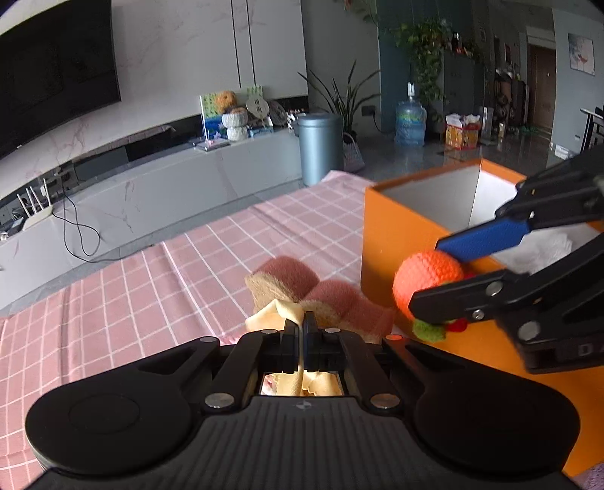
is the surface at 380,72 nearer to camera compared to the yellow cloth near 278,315 no
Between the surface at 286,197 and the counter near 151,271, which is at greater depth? the surface at 286,197
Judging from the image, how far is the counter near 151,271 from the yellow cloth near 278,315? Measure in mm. about 286mm
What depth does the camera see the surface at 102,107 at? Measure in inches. about 38.4in
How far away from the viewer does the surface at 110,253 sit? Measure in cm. about 116.6cm
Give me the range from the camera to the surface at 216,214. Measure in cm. about 140.1cm
